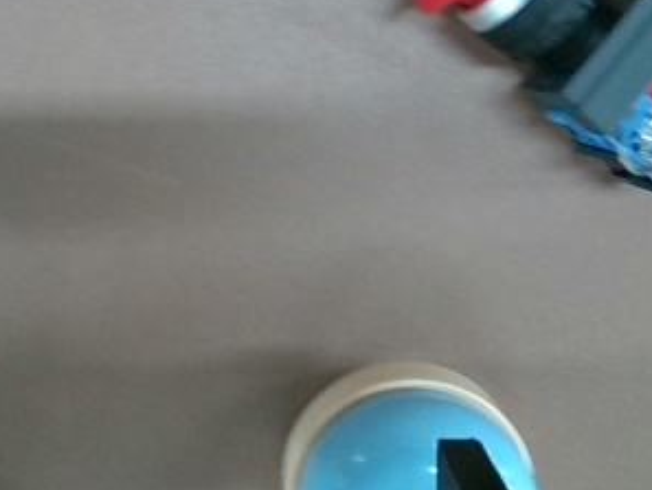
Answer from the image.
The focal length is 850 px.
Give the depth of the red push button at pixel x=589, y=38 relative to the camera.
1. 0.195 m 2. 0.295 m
1
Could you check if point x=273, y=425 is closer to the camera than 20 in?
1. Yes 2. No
1
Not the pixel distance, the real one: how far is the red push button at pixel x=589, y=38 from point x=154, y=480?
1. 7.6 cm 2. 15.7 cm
2
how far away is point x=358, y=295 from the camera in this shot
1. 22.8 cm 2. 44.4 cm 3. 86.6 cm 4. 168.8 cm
1
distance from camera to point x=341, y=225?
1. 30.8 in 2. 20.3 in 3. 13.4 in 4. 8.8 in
4
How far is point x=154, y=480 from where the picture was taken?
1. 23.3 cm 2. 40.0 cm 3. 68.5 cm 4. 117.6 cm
1
